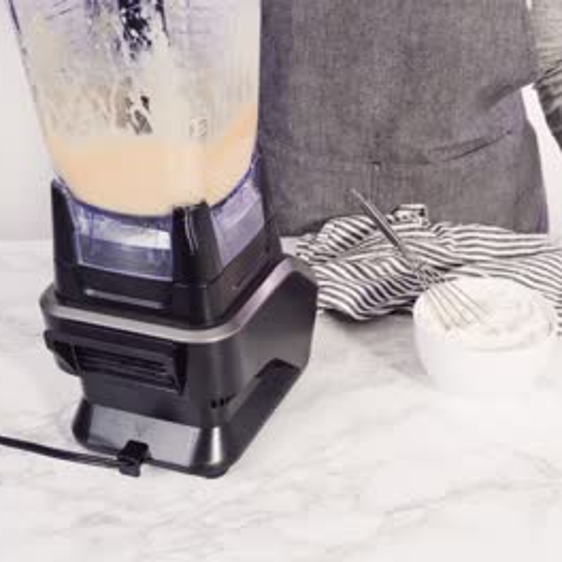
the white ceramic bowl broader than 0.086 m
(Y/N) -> Y.
